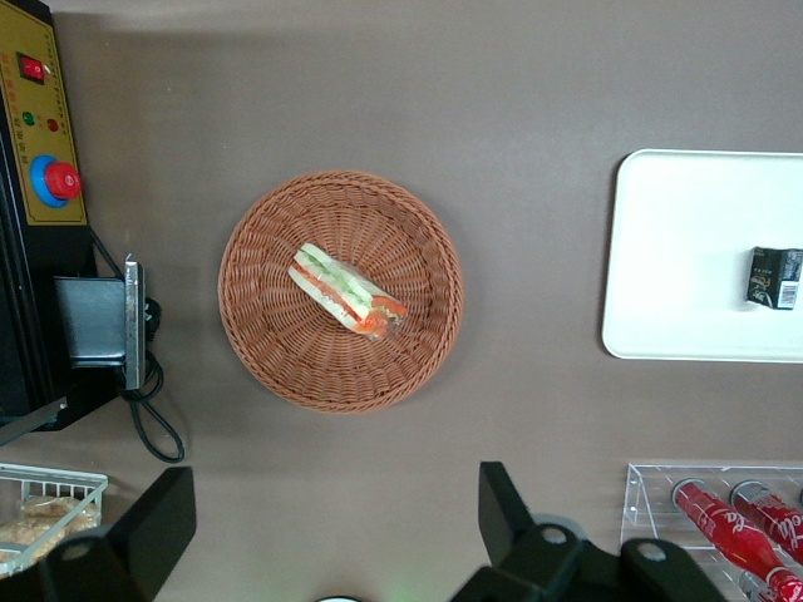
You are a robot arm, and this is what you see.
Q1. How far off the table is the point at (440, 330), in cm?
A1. 4.3

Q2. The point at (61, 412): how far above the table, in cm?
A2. 12.1

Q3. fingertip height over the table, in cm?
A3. 47.6

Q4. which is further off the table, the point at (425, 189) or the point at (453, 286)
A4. point at (453, 286)

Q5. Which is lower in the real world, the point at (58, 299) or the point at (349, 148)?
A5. point at (349, 148)

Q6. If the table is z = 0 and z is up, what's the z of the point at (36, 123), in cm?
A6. 7.7

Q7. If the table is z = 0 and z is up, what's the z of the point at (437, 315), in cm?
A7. 3.2

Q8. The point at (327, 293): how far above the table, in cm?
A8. 9.3

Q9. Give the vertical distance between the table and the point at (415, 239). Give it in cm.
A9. 2.1

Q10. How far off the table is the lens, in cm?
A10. 62.8

